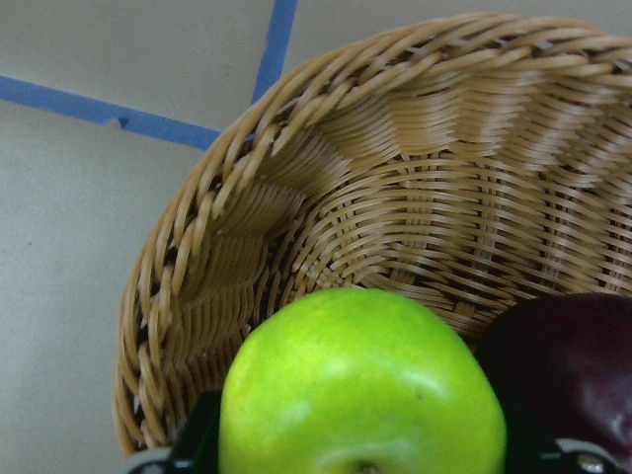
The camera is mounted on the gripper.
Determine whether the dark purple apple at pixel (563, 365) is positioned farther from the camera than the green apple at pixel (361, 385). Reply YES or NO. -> YES
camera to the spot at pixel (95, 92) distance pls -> About 19.9 centimeters.
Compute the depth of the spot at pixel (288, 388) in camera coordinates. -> I'd estimate 11.6 centimeters.
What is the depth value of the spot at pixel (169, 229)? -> Close to 14.2 centimeters.
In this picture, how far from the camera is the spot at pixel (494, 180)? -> Roughly 20.3 centimeters from the viewpoint.
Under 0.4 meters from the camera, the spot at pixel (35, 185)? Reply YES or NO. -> YES
